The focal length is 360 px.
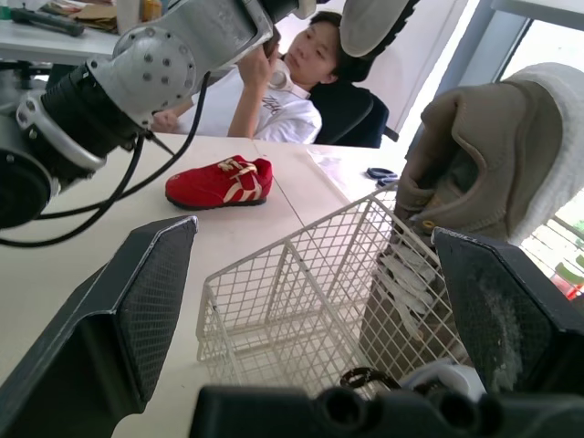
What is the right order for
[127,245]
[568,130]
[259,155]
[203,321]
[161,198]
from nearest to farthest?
[127,245], [568,130], [203,321], [161,198], [259,155]

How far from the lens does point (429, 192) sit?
246 mm

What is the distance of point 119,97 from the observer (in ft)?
0.75

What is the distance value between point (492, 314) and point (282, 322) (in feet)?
1.06

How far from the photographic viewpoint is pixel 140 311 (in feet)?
0.22

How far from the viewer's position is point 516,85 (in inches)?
8.52

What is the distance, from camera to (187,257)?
0.10m

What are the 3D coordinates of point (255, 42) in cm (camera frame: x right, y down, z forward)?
(-2.5, -12.1, 24.6)

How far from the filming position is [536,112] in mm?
207

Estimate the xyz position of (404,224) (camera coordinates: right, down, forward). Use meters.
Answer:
(0.083, 0.005, 0.261)

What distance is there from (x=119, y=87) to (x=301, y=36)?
0.89 meters

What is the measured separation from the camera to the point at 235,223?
1.772 feet

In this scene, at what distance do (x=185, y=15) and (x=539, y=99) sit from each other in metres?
0.22

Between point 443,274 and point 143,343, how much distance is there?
3.03 inches

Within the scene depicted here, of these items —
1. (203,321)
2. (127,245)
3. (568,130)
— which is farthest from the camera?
(203,321)

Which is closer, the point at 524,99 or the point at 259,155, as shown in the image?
the point at 524,99

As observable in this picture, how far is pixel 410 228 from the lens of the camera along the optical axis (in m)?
0.26

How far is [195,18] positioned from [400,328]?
0.27 metres

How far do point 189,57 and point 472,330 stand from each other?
0.747ft

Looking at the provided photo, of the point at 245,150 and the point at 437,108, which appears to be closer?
the point at 437,108

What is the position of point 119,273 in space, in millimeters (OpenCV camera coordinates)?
(-32, 10, 66)

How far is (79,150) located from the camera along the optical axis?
237 mm

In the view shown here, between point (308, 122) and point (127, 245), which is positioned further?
point (308, 122)
